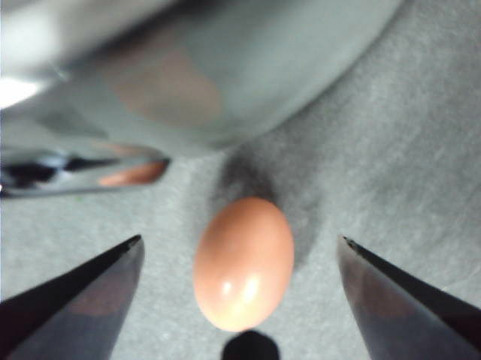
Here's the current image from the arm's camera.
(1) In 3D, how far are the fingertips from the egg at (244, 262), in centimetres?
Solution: 0.8 centimetres
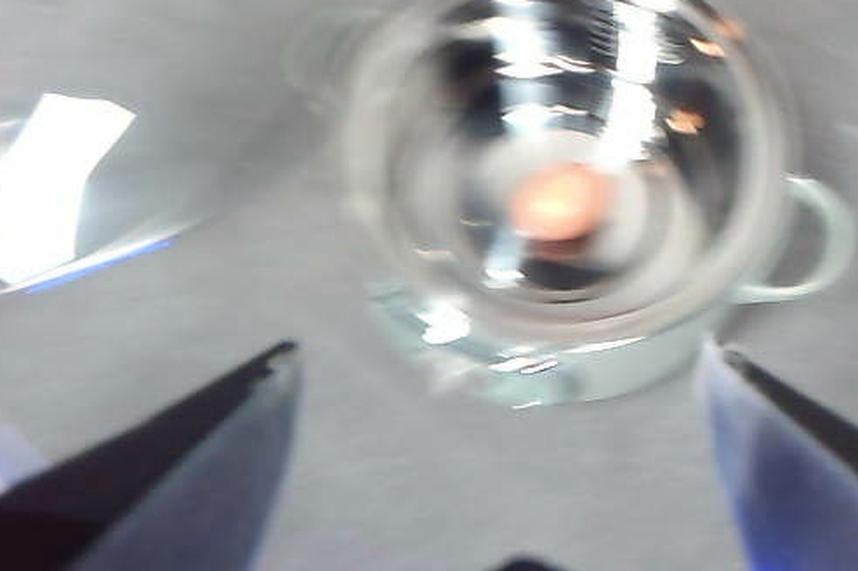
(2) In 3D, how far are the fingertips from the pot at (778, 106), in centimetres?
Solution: 31.4 centimetres
